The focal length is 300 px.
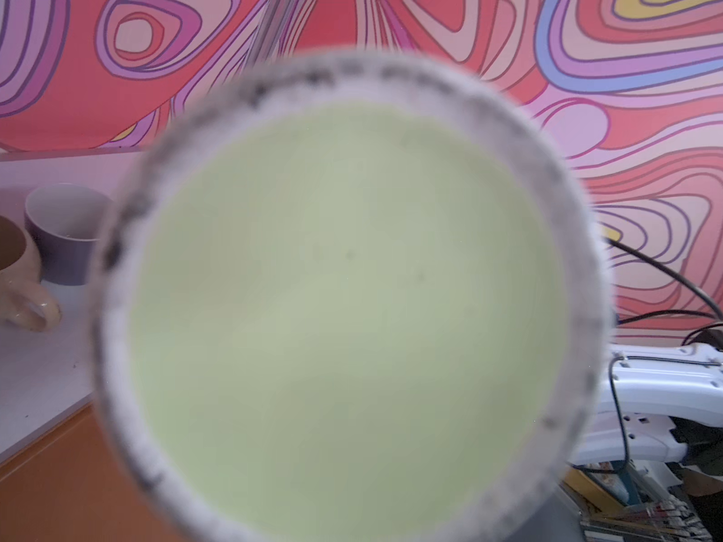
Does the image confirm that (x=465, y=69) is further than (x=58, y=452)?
Yes

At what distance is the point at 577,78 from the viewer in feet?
1.66

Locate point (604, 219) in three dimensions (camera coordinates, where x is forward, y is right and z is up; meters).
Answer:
(0.560, 0.414, 0.084)

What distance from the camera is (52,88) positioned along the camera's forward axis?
0.40 metres

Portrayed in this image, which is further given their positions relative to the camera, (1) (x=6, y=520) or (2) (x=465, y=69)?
(2) (x=465, y=69)

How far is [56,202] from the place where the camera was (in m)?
0.33

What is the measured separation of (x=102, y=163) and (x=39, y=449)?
0.42 meters

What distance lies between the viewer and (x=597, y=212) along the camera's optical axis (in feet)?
1.84

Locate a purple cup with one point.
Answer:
(64, 235)

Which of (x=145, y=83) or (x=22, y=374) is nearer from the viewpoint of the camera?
(x=22, y=374)

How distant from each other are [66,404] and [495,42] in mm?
751

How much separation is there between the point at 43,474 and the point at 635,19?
0.87m

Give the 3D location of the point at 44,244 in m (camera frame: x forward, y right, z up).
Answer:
(0.292, -0.337, 0.027)

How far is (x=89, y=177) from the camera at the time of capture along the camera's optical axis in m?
0.44

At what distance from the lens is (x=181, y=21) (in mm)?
496

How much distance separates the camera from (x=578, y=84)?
1.665ft

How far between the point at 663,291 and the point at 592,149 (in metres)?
0.26

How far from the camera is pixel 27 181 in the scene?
1.243ft
